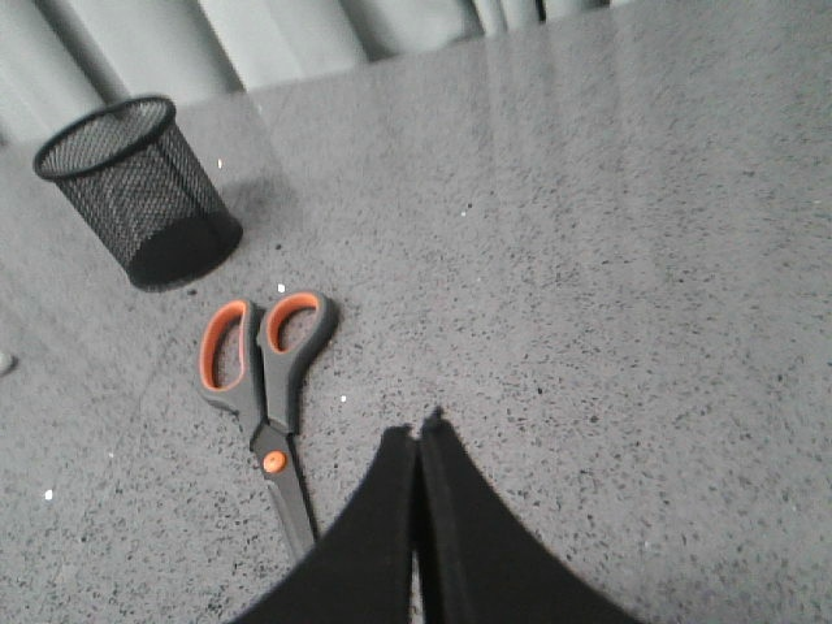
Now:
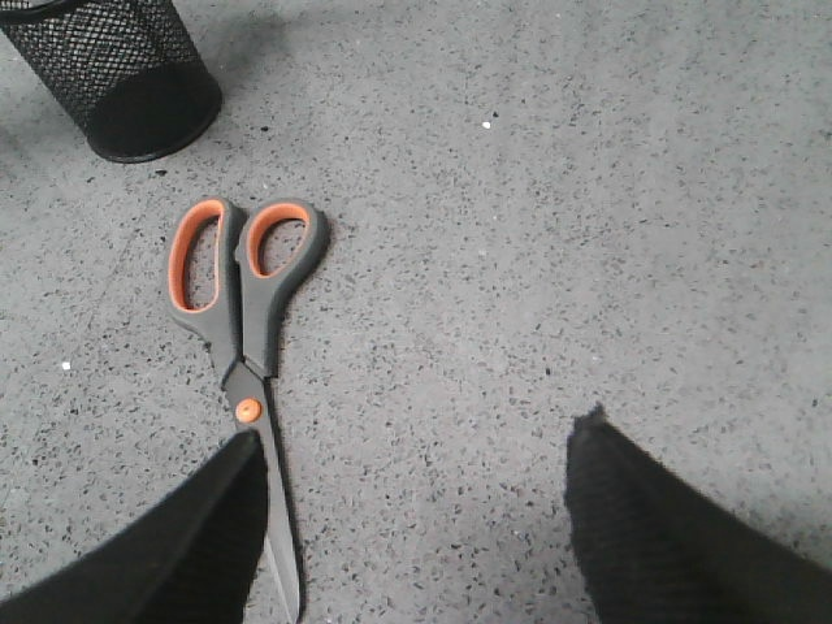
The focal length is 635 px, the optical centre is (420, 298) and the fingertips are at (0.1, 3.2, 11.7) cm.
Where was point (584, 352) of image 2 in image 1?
[569, 370]
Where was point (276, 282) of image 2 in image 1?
[293, 354]
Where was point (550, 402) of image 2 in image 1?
[544, 415]
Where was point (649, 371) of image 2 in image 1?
[628, 376]
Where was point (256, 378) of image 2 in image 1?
[280, 435]
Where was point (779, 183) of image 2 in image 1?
[716, 215]
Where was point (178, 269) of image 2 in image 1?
[208, 360]
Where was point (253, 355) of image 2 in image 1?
[276, 416]
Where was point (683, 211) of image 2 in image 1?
[638, 249]
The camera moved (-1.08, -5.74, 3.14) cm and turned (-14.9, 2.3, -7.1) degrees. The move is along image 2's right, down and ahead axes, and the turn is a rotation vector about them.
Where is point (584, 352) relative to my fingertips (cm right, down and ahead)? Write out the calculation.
Match in image 1: (569, 370)
Lens distortion: small
With the camera's turn undone = (569, 370) rotated by (14.9, -2.3, 7.1) degrees = (543, 221)
Shift in y = 221 − 352 = -131 px
Pixels from centre = 221 − 298 = -77 px
Depth = (focal length × move down − pixels from centre × move ahead) / shift = (635 × (-5.74) − (-77) × 3.14) / (-131) = (-3644.9 − (-241.78)) / (-131) = -3403.12 / (-131) = 26.0 cm
Right of the camera = (x − centre x) × depth / focal length = (584 − 420) × 26.0 / 635 = 6.7 cm
Down from the camera = (y − centre y) × depth / focal length = (352 − 298) × 26.0 / 635 = 2.2 cm
From the fingertips = (right, down, depth) − fingertips = (6.7, 2.2, 26.0) − (0.1, 3.2, 11.7) = (6.6, -1.0, 14.3) cm
Would the fingertips close on that exact spot? no
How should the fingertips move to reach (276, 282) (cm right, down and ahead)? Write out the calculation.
Match in image 1: (293, 354)
Lens distortion: small
With the camera's turn undone = (293, 354) rotated by (14.9, -2.3, 7.1) degrees = (268, 169)
Shift in y = 169 − 282 = -113 px
Pixels from centre = 169 − 298 = -129 px
Depth = (focal length × move down − pixels from centre × move ahead) / shift = (635 × (-5.74) − (-129) × 3.14) / (-113) = (-3644.9 − (-405.06)) / (-113) = -3239.84 / (-113) = 28.7 cm
Right of the camera = (x − centre x) × depth / focal length = (276 − 420) × 28.7 / 635 = -6.5 cm
Down from the camera = (y − centre y) × depth / focal length = (282 − 298) × 28.7 / 635 = -0.7 cm
From the fingertips = (right, down, depth) − fingertips = (-6.5, -0.7, 28.7) − (0.1, 3.2, 11.7) = (-6.6, -3.9, 17.0) cm
Would the fingertips close on that exact spot? no
